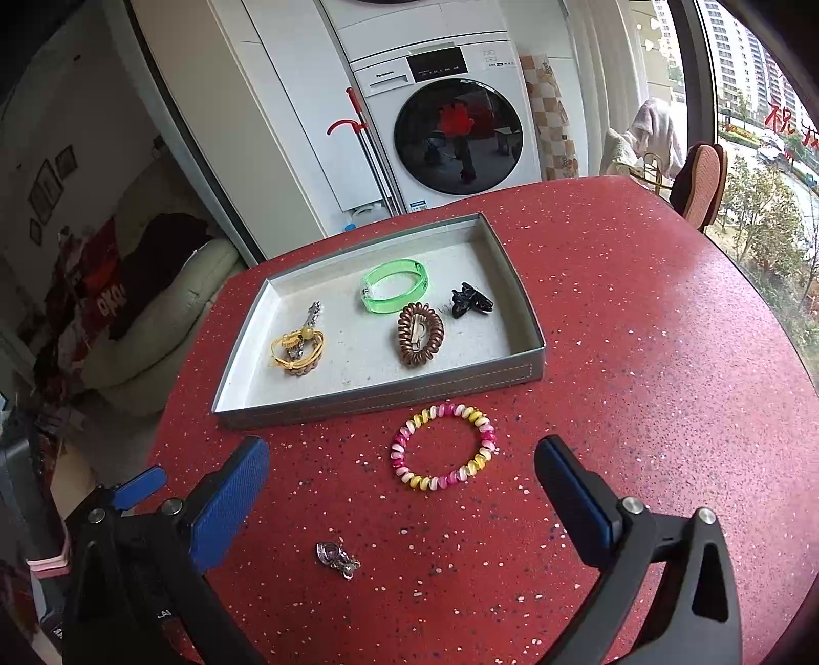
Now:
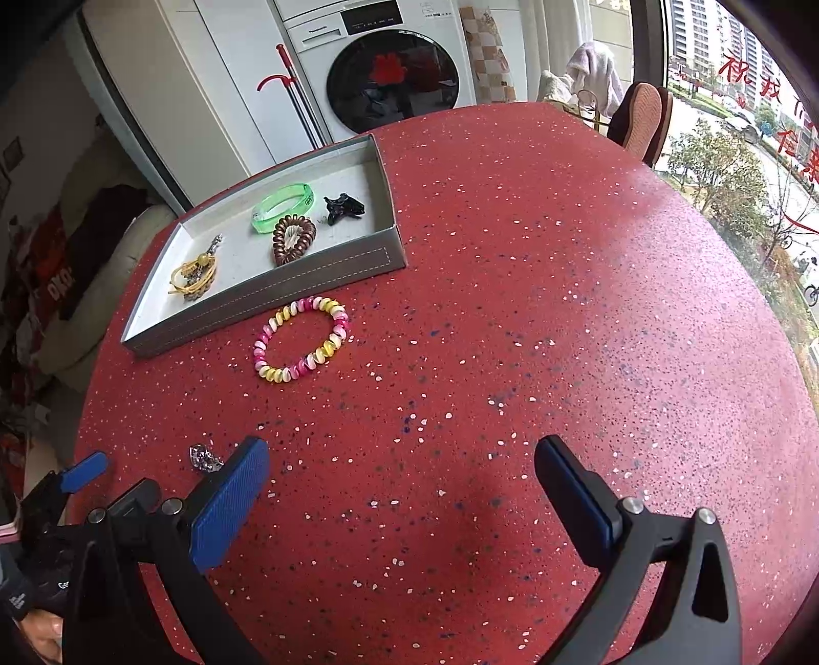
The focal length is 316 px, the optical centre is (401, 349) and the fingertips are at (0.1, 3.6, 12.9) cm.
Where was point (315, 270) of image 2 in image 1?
[460, 380]
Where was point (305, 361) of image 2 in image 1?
[456, 474]
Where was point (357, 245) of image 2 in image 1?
[507, 362]
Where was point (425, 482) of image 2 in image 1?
[564, 579]
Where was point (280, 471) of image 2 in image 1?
[427, 573]
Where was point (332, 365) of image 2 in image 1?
[480, 476]
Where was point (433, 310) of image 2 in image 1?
[571, 427]
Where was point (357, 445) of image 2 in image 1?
[507, 551]
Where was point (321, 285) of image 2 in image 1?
[461, 391]
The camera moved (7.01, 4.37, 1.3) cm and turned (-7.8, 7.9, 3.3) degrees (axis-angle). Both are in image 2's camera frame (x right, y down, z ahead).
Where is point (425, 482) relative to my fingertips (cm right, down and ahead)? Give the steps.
Match in image 1: (564, 579)
Lens distortion: too large to triangulate
Depth ≈ 14.3 cm
Right of the camera ≈ 1.2 cm
Down from the camera ≈ 6.4 cm
From the fingertips = (right, down, depth) - fingertips = (1.2, 6.4, 14.3) - (0.1, 3.6, 12.9) = (1.1, 2.8, 1.4) cm
Is that point where the fingertips would close? no
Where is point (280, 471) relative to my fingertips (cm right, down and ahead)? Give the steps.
Match in image 1: (427, 573)
Lens distortion: too large to triangulate
Depth ≈ 16.2 cm
Right of the camera ≈ -6.9 cm
Down from the camera ≈ 7.0 cm
From the fingertips = (right, down, depth) - fingertips = (-6.9, 7.0, 16.2) - (0.1, 3.6, 12.9) = (-7.0, 3.4, 3.3) cm
Is that point where the fingertips would close? no
